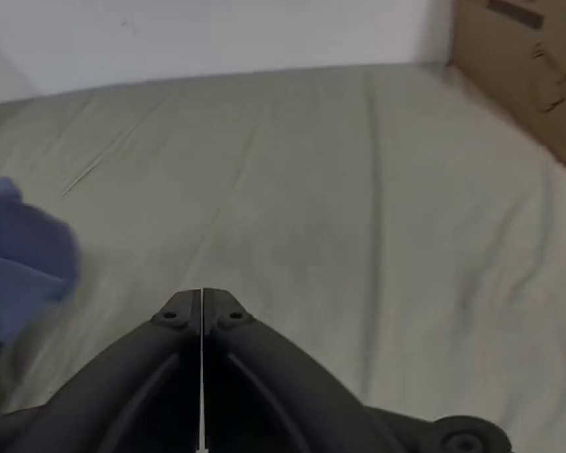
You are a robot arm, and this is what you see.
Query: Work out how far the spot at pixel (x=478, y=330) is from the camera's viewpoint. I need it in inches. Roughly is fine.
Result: about 14 inches
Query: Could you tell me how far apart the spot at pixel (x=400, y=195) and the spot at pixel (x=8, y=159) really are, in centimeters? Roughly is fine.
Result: about 75 centimeters
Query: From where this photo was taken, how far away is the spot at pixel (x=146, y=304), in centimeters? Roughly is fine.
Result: about 39 centimeters
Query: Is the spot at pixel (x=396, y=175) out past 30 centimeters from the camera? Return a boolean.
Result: true
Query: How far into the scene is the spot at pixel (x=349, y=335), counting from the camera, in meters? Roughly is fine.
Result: about 0.37 meters
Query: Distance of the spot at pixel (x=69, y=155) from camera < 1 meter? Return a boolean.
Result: true
